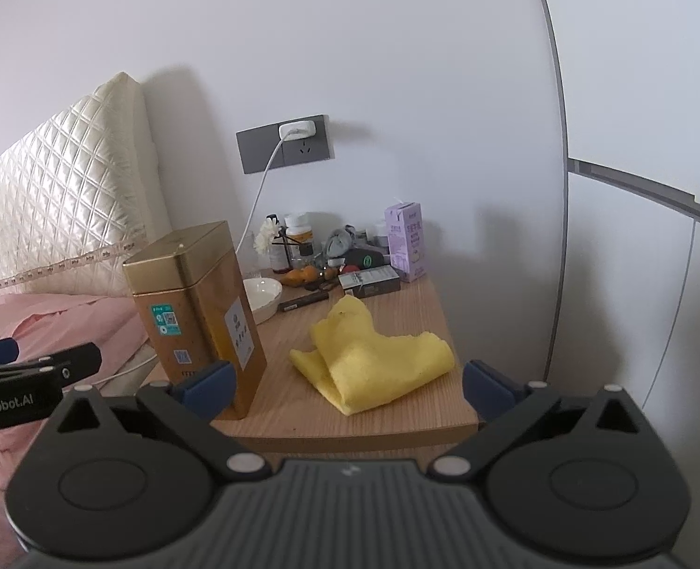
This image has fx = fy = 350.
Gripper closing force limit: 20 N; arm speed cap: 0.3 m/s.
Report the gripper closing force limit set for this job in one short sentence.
The gripper closing force limit is 20 N.
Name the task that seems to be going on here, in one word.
Cleaning
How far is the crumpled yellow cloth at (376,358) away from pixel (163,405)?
25.7 centimetres.
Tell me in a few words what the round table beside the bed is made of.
It's not round; it has straight edges and looks wooden.
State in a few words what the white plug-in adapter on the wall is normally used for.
Charging electronic devices
